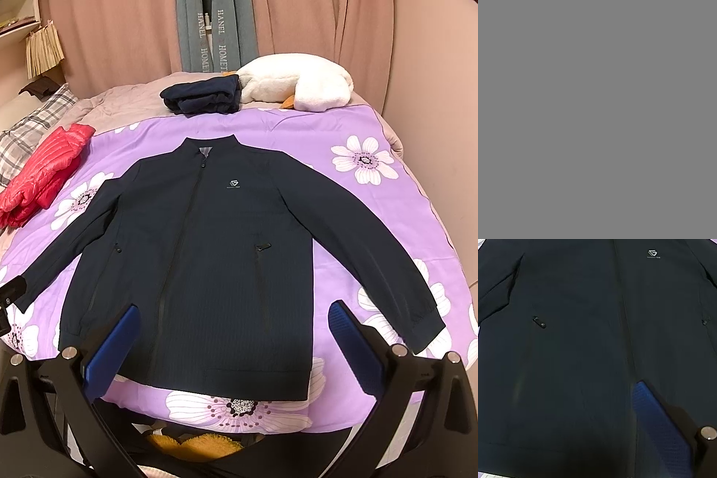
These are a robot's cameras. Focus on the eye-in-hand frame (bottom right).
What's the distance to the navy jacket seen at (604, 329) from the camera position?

0.428 m

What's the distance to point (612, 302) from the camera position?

0.459 m

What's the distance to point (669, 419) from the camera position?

0.094 m

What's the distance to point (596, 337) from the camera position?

0.418 m

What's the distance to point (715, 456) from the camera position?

0.073 m

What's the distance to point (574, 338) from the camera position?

0.414 m

